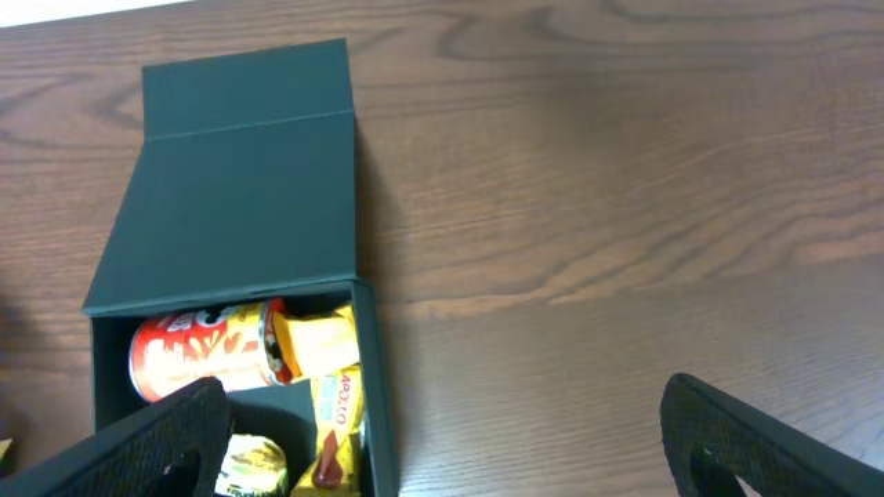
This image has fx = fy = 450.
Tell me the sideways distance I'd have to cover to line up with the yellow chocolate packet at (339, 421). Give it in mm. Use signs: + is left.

81

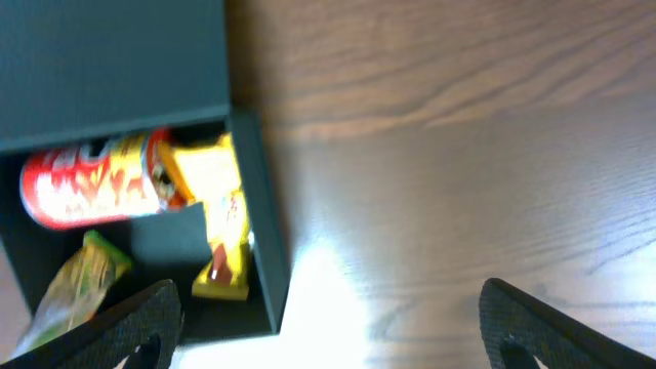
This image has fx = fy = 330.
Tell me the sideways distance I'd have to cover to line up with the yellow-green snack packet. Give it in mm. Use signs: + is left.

209

